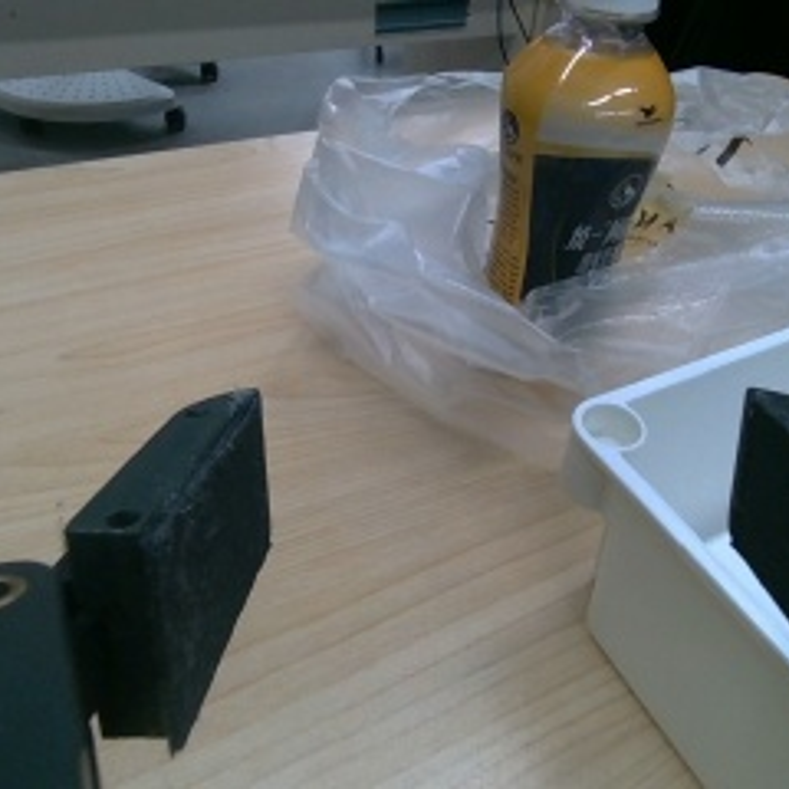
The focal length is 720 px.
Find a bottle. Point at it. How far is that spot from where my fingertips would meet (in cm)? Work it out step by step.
Where the fingertips would meet: at (489, 442), depth ≈ 11.4 cm
Bottle: at (576, 156), depth ≈ 22.5 cm
Ahead = object depth − fingertip depth = 22.5 − 11.4 = 11.1 cm
Right of the fingertips ≈ 3.7 cm
Down from the fingertips ≈ -8.3 cm
Straight-line distance = √(ahead² + right² + down²) = √(11.1² + 3.7² + (-8.3)²) = 14.3 cm
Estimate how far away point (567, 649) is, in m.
0.221
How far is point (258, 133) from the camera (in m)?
1.812
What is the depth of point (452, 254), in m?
0.245
